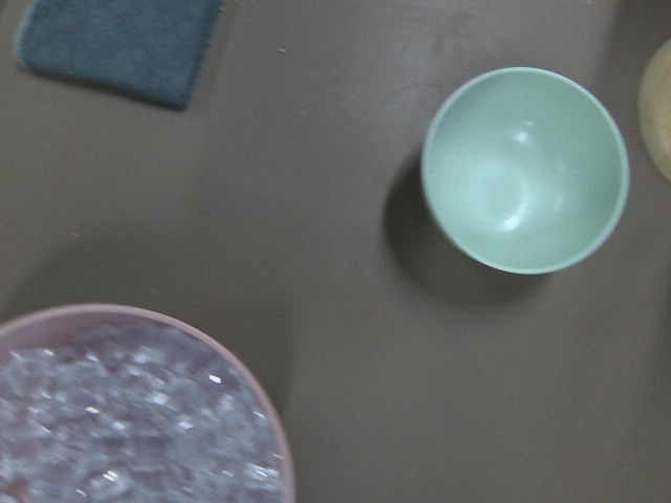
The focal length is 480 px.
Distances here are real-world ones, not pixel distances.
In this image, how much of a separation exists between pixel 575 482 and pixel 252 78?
0.378 metres

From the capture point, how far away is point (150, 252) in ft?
1.122

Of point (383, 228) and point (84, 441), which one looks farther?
point (383, 228)

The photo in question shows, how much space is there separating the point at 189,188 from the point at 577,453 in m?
0.340

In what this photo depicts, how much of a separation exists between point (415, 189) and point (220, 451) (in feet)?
0.720

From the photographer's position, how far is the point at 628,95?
0.380 metres

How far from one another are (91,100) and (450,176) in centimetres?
26.4

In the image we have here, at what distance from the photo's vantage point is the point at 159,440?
27.8cm

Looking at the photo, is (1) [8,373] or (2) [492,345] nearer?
(1) [8,373]

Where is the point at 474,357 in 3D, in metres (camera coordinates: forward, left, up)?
(0.352, -0.100, -0.078)

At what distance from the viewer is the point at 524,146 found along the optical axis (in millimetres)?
353

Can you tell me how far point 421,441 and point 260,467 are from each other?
134 mm

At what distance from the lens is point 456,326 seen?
35.3cm

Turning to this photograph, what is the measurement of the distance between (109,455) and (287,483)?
4.49 inches

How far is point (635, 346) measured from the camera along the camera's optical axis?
36.2cm

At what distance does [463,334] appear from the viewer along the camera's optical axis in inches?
13.90

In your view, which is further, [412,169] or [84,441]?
[412,169]

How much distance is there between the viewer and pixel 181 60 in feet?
1.130

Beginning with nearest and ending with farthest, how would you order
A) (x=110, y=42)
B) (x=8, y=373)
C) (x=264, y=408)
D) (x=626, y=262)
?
1. (x=264, y=408)
2. (x=8, y=373)
3. (x=110, y=42)
4. (x=626, y=262)

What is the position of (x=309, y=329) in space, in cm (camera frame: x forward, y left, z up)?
(34.5, 1.9, -5.7)

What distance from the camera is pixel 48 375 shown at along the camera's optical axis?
0.267m

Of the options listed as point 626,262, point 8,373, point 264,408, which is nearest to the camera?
point 264,408

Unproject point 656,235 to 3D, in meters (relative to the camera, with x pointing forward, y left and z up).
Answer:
(0.371, -0.246, 0.011)
